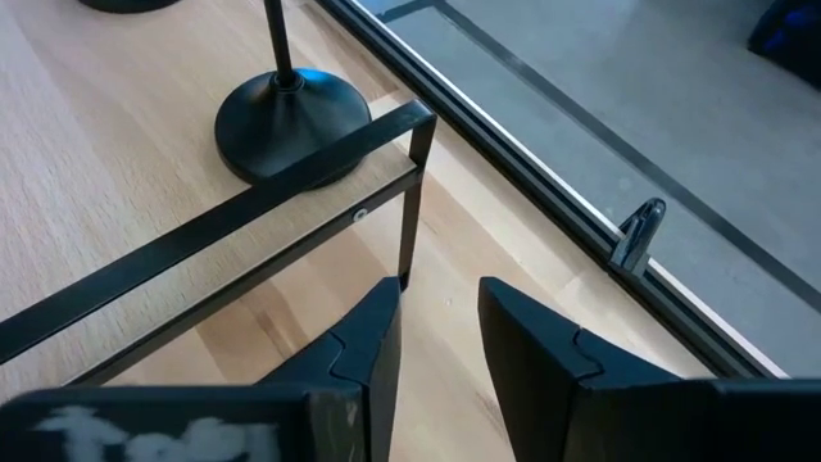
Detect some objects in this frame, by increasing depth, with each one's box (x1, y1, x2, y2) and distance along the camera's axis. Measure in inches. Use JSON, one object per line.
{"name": "black round stand", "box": [214, 0, 371, 187], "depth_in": 6.7}
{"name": "black clamp", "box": [608, 198, 666, 277], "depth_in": 12.1}

